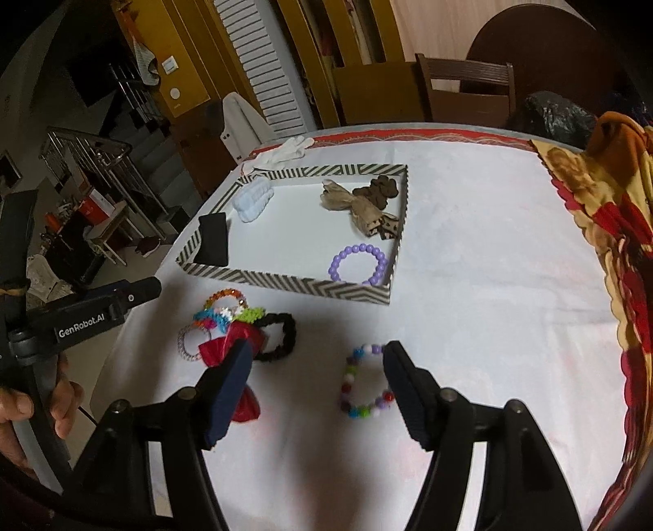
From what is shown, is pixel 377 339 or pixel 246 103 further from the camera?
pixel 246 103

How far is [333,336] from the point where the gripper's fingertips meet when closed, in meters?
0.124

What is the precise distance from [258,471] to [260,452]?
0.021 m

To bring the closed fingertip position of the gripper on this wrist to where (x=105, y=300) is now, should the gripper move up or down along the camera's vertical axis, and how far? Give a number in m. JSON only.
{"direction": "up", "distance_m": 0.024}

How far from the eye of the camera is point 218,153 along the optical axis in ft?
3.351

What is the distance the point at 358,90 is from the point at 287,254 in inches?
34.47

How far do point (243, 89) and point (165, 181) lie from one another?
176.7cm

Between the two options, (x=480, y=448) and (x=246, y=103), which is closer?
(x=480, y=448)

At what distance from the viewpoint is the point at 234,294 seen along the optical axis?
0.319 m

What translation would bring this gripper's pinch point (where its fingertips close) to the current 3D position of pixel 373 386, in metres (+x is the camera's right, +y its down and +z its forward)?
(0.052, 0.061, 0.079)

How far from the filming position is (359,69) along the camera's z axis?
708 millimetres

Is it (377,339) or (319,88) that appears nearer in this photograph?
(377,339)

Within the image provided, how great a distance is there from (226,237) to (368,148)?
338mm

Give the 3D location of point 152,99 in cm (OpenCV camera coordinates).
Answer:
(-234.0, -256.8, 229.0)

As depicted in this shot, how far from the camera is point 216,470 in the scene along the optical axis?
0.189m

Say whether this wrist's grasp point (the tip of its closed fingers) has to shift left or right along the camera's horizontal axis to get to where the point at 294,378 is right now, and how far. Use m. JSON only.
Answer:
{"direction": "left", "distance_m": 0.022}

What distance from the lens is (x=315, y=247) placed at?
0.329 m

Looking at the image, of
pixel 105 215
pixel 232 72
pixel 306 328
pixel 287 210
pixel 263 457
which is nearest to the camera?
pixel 263 457

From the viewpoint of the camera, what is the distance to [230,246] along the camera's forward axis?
1.274 feet

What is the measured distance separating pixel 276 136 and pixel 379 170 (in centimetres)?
90.3

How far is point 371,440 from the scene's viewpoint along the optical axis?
0.180m

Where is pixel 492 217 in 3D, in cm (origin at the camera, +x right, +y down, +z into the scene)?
(24.7, -8.7, 27.7)

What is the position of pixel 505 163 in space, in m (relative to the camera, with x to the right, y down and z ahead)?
(0.363, -0.222, 0.336)

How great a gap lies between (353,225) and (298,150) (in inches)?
11.62

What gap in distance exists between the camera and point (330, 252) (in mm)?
317

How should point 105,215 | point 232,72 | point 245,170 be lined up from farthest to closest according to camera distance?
1. point 105,215
2. point 232,72
3. point 245,170

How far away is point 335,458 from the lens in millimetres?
177
